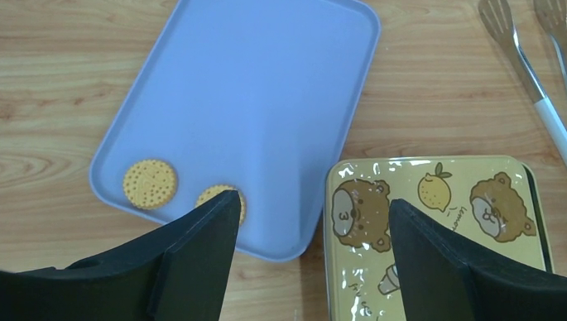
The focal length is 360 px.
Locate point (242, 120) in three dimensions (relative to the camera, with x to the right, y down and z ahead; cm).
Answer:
(-4.1, -4.2, 37.6)

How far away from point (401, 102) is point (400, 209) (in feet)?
0.954

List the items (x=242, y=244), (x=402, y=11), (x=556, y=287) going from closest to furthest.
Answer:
(x=556, y=287) → (x=242, y=244) → (x=402, y=11)

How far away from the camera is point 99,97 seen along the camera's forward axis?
0.381 m

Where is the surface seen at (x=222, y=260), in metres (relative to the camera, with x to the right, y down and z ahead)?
(-0.021, 0.035, 0.127)

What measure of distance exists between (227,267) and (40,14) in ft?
1.339

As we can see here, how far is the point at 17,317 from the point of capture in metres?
0.047

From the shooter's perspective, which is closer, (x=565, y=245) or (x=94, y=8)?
(x=565, y=245)

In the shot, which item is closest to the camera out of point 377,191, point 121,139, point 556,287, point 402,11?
point 556,287

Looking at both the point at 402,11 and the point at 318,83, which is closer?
the point at 318,83

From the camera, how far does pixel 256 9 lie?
411 mm

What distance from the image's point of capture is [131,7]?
0.409 meters

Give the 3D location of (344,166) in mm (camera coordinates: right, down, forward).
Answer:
(54, 5, 308)

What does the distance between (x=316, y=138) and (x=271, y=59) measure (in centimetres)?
10.2

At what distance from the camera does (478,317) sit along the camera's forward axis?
0.065 metres

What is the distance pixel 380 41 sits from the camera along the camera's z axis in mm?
411

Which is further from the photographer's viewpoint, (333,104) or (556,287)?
(333,104)

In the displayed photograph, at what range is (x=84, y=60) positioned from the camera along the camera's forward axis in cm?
39.1

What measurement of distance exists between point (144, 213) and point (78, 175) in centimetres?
7.6

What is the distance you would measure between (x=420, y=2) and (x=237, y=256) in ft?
1.209

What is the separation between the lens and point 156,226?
0.350 m

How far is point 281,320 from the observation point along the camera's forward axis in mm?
331

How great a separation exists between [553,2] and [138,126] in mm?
503
